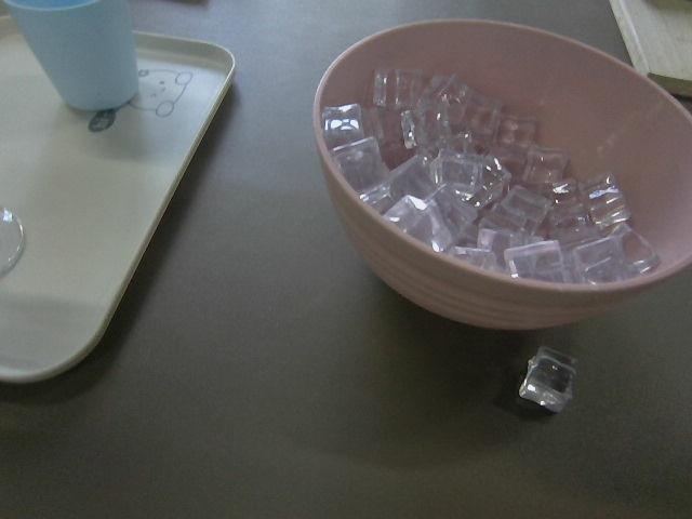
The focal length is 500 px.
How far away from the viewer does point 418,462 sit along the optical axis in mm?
242

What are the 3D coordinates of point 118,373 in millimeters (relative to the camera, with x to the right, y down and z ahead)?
(-120, 59, 265)

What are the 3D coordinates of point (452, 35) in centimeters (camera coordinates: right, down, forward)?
(6.4, -13.7, 30.2)

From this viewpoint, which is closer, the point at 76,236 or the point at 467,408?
the point at 467,408

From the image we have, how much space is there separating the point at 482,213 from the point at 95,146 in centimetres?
28.6

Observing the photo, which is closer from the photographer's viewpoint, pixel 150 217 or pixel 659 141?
pixel 659 141

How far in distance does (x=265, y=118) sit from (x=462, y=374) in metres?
0.272

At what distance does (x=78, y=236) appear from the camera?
0.322 meters

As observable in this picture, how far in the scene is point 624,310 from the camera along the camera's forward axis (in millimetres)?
310

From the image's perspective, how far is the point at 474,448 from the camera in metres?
0.248

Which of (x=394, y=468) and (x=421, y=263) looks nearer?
(x=421, y=263)

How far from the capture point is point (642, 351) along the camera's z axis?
29.1 cm

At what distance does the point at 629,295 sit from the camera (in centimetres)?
20.5

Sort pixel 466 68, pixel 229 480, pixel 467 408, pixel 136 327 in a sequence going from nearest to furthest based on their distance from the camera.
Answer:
1. pixel 229 480
2. pixel 467 408
3. pixel 136 327
4. pixel 466 68

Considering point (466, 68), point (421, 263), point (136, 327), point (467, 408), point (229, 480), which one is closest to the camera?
point (421, 263)

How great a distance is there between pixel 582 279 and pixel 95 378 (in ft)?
0.831

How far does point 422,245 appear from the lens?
7.67 inches

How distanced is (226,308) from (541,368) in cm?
18.1

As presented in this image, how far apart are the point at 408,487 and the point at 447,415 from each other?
0.042 meters

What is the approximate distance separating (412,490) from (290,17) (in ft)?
1.617

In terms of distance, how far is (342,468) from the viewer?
0.239 m

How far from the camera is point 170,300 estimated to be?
297 millimetres

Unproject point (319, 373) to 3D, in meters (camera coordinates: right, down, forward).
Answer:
(-0.015, 0.060, 0.271)
